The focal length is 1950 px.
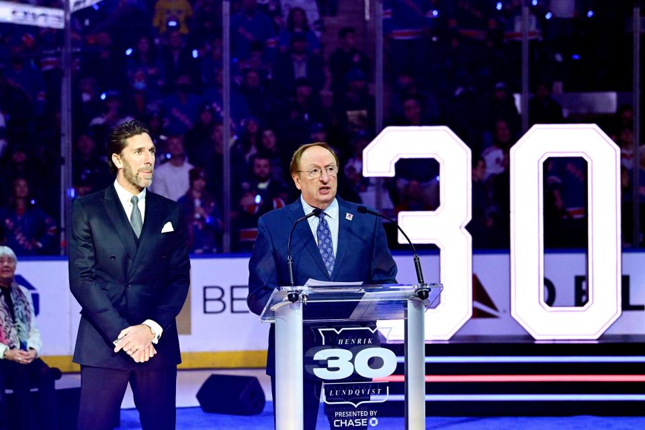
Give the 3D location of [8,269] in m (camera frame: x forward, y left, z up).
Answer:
(12.95, 2.09, -0.36)

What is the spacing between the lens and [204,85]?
1887 centimetres

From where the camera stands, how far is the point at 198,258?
1605 cm

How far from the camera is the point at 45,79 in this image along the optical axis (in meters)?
18.2

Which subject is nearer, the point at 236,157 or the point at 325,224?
the point at 325,224

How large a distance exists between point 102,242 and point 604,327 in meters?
6.15

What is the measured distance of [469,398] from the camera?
44.7ft

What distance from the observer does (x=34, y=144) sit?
17656 millimetres

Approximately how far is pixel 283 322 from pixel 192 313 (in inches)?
347

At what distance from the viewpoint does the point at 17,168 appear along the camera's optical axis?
57.3 feet

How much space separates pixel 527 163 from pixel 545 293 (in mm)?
2786

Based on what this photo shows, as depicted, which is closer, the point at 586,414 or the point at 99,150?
the point at 586,414

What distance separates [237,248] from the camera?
56.7ft

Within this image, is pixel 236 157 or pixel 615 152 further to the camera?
pixel 236 157

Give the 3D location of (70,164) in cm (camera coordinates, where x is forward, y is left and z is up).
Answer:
(1750, 226, 45)

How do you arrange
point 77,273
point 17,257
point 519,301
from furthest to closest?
point 17,257 → point 519,301 → point 77,273

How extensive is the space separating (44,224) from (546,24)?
5.61 meters

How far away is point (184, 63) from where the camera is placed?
62.7 feet

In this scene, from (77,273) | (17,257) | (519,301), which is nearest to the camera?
(77,273)

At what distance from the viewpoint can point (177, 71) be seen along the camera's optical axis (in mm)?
19094

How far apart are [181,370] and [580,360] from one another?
12.8ft

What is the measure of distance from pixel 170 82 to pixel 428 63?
2.56 metres

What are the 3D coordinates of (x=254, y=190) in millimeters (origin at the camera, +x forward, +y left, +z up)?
(17703, 614, 223)
